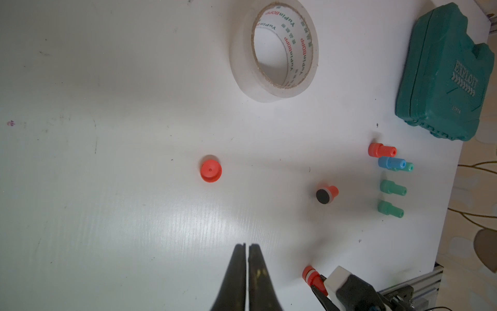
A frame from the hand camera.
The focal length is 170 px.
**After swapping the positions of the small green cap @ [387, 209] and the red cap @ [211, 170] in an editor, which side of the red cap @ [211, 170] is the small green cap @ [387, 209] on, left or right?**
left

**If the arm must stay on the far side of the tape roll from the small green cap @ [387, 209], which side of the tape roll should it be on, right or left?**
left

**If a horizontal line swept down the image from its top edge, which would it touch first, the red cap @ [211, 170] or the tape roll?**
the tape roll

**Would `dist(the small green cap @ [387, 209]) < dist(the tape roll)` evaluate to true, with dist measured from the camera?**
no

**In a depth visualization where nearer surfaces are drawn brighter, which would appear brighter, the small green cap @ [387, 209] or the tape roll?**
the tape roll

